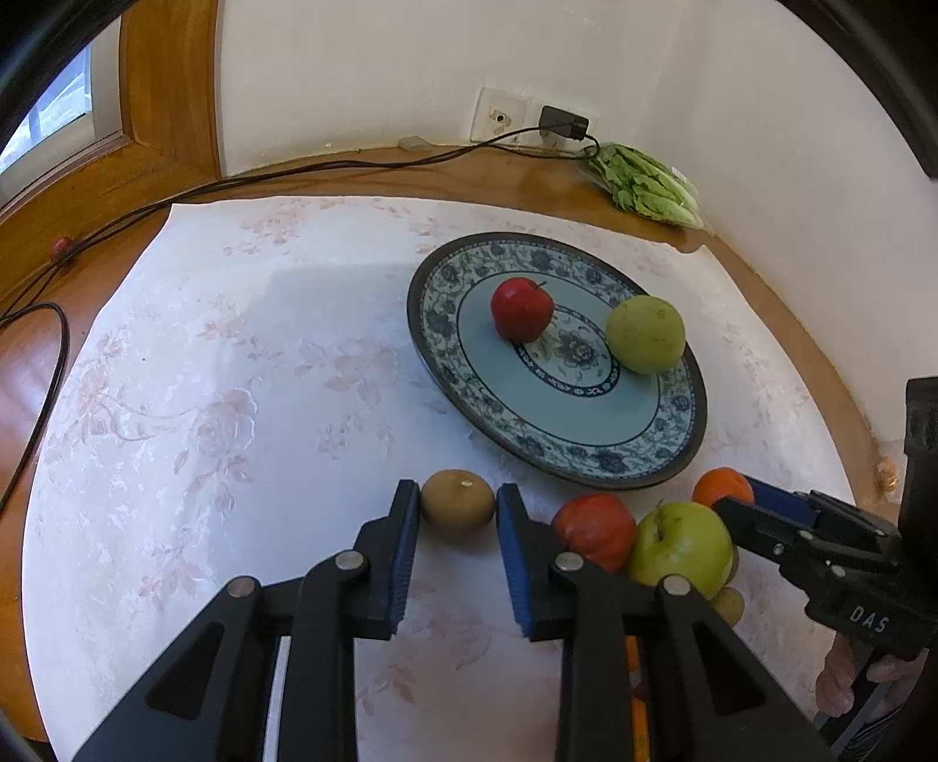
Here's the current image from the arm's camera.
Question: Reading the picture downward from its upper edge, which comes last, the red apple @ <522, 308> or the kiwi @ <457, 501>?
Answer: the kiwi

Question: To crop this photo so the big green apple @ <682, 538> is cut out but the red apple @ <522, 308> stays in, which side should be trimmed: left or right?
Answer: right

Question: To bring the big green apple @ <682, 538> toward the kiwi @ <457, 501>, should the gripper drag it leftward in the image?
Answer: yes

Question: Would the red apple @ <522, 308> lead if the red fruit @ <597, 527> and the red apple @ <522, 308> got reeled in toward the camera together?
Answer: no

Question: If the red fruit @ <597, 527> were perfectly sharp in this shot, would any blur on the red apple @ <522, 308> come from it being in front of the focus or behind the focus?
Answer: behind the focus

